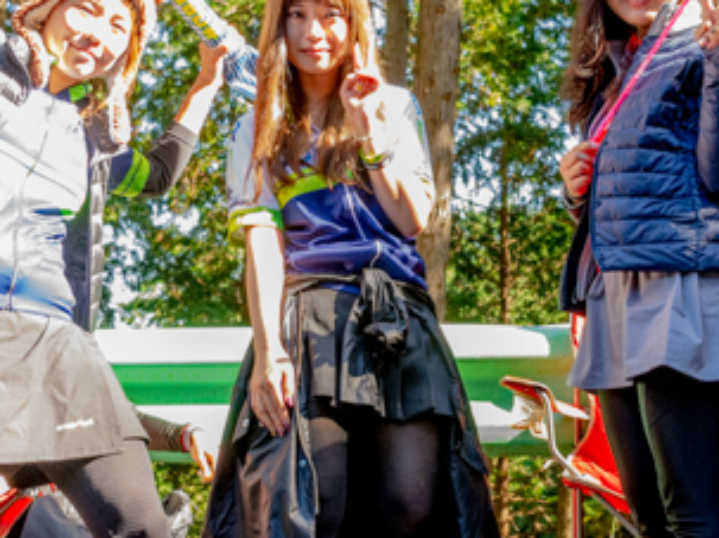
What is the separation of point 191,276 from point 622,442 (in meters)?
11.1

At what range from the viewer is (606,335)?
9.02 ft

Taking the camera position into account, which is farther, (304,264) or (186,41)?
(186,41)

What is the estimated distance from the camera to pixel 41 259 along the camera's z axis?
8.80ft

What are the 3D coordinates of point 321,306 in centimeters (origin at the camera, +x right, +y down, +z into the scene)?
(-9, 9, 278)

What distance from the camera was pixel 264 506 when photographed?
2.62 metres

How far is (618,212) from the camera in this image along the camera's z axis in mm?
2700

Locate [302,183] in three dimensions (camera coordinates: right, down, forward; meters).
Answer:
(-0.14, -0.21, 2.87)

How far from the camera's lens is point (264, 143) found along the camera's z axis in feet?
9.31

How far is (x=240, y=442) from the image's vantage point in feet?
9.08

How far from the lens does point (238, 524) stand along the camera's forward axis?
2.74m

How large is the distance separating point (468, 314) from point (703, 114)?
38.3 feet

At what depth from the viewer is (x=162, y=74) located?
1309 cm

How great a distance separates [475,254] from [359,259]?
38.2 feet

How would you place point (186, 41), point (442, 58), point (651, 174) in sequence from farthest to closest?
point (186, 41) > point (442, 58) > point (651, 174)

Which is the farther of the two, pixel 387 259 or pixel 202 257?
pixel 202 257

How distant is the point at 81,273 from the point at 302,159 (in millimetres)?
593

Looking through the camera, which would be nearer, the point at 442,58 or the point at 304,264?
the point at 304,264

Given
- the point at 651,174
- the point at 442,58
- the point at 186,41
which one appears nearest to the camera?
the point at 651,174

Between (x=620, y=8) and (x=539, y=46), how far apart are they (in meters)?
10.4

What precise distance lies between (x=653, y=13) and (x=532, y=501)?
1212 cm

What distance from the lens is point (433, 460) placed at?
2802mm

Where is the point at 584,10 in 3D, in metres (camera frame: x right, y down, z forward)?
(0.59, -0.68, 2.96)
